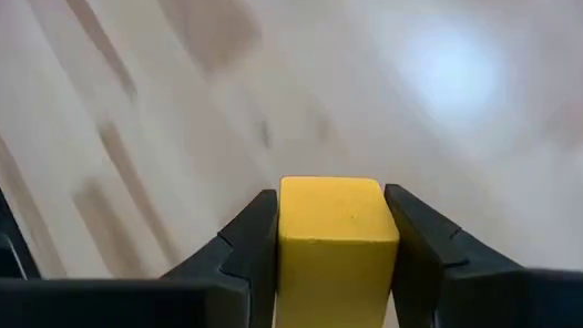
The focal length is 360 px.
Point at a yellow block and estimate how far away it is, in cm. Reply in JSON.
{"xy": [339, 237], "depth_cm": 8.1}
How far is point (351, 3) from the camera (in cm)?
20.0
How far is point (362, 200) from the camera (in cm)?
9.4
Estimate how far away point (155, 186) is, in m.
0.234
